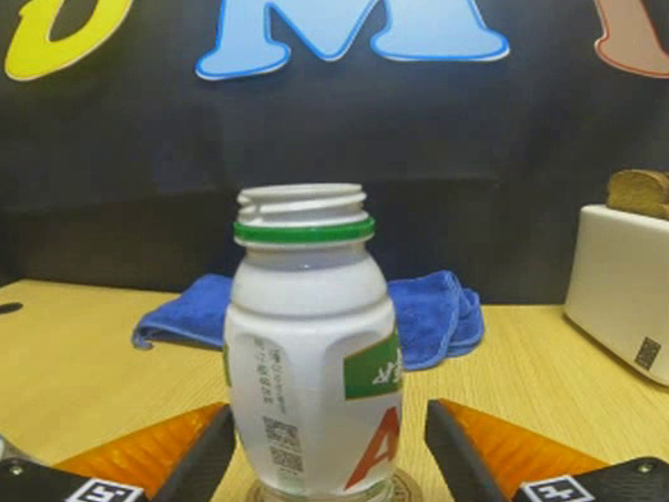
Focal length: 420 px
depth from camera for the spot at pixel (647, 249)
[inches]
9.9 inches.

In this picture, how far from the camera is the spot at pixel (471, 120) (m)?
0.414 meters.

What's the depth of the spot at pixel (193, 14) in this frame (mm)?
431 millimeters.

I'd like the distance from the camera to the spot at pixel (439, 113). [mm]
418 millimeters.

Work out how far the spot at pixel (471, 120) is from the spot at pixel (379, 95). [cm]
10.2 centimeters.

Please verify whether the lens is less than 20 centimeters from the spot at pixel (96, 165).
Nope.

